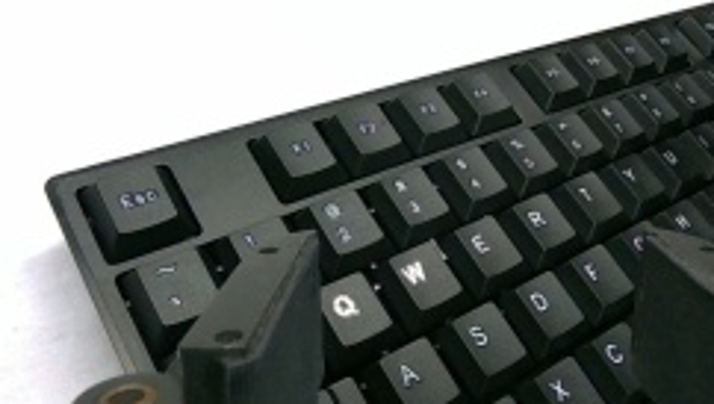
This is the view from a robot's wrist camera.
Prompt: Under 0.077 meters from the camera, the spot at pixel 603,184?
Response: No

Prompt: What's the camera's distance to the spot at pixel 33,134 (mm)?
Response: Approximately 162 millimeters.

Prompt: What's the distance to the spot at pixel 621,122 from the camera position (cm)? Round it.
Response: 18 centimeters or so.

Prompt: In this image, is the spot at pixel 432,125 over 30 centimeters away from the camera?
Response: No

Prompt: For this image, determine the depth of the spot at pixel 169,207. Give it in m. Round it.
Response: Its depth is about 0.14 meters.

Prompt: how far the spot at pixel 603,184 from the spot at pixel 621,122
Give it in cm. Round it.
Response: Straight line: 2 centimeters.

